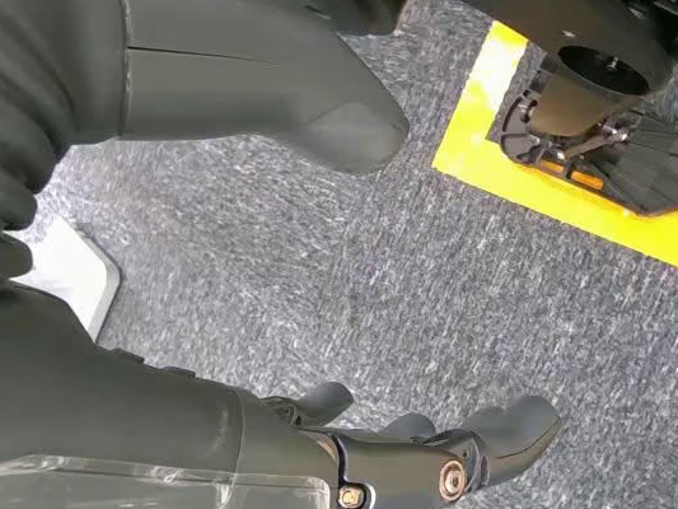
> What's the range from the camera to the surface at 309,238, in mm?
Around 949 mm.
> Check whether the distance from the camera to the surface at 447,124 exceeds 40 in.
No
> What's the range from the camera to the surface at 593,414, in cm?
61.2 cm.
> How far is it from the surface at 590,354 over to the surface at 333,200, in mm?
I get 478 mm.
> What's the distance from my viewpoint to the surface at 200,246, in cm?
The surface at 200,246 sits about 113.4 cm away.
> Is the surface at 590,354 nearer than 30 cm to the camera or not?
No
